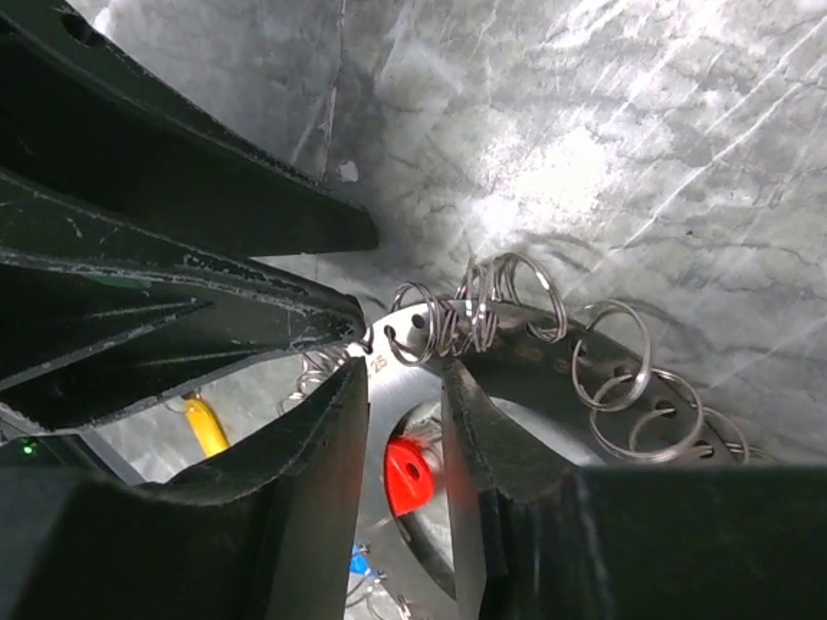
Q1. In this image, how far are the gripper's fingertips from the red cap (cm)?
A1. 4.6 cm.

